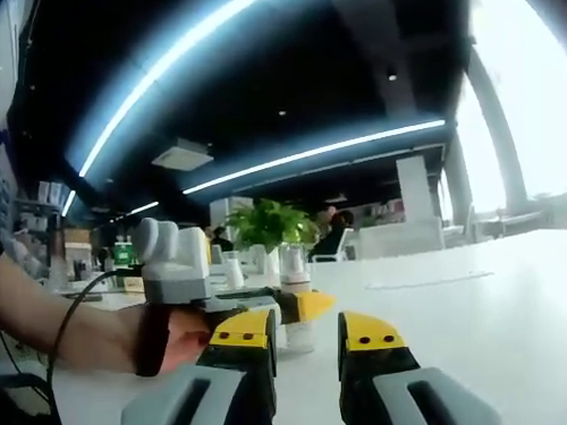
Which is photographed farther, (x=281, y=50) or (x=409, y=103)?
(x=409, y=103)

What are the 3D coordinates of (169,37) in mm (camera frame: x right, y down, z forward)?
(-1129, -1563, 1603)

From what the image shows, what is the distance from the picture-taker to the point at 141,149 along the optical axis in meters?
3.53

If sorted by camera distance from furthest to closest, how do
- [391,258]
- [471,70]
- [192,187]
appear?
[192,187] → [471,70] → [391,258]

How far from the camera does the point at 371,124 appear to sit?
11.051 feet

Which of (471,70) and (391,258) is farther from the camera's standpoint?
(471,70)

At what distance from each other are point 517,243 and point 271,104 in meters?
3.00

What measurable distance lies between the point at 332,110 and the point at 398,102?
955mm

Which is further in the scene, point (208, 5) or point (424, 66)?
point (424, 66)

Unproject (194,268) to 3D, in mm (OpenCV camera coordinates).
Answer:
(-78, 48, 195)

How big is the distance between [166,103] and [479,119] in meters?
4.02

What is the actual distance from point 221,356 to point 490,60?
2612mm

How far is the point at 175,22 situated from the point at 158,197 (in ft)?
15.11

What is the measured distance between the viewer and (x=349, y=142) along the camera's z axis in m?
3.74

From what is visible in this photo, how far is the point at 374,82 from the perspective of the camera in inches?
97.56

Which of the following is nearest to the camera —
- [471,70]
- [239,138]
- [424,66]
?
[471,70]

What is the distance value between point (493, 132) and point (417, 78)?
1.20 m

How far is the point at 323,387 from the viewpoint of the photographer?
0.16 metres

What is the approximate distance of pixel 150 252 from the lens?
0.18 m

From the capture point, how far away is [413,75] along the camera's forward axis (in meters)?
2.29

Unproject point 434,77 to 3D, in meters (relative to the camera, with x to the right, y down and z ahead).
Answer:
(1.888, -1.727, 2.262)

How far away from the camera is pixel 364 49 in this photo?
1.99m

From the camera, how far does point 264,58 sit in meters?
2.16
